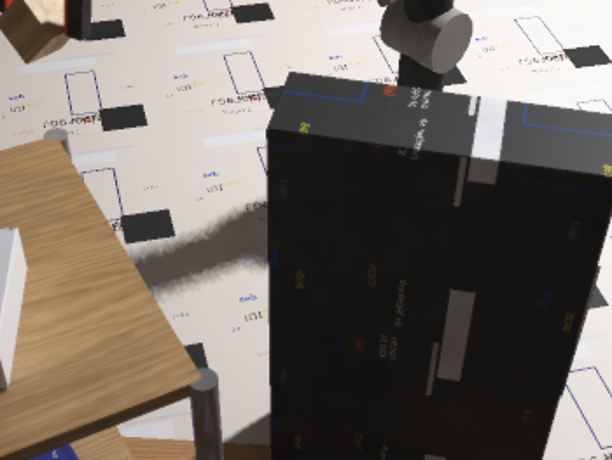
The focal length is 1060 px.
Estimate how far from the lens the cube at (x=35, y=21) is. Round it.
0.61 m.

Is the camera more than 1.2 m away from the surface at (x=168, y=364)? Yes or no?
No.

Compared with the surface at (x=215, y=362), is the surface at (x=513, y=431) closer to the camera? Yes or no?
Yes.

